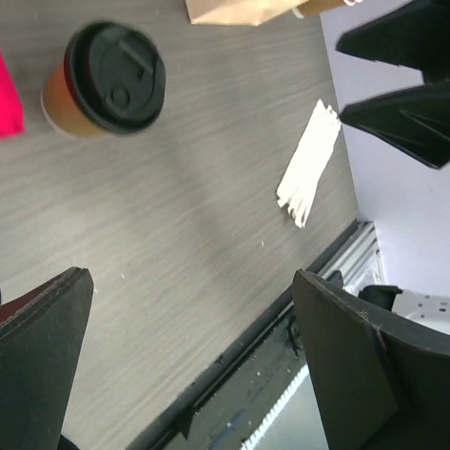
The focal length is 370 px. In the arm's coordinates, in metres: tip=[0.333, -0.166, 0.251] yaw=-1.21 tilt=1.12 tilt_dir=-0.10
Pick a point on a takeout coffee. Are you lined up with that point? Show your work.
Takeout coffee: pixel (106, 78)
Spot straight below the gripper: (5, 263)
Error right in the picture ≈ 0.035 m
Error up in the picture ≈ 0.139 m
Picture right, in the arm's axes = (cos(yaw), sin(yaw)) = (cos(-1.21), sin(-1.21)) = (0.353, -0.936)
Picture up, in the arm's axes = (-sin(yaw), cos(yaw)) = (0.936, 0.353)
Move = error right · picture right + error up · picture up = 0.035 · (0.353, -0.936) + 0.139 · (0.936, 0.353) = (0.142, 0.016) m
Goal = tip + move = (0.333, -0.166) + (0.142, 0.016) = (0.475, -0.150) m
Distance to move = √(0.142² + 0.016²) = 0.143 m
Lined up (within 0.02 m)? 0.143 ≥ 0.02, so no
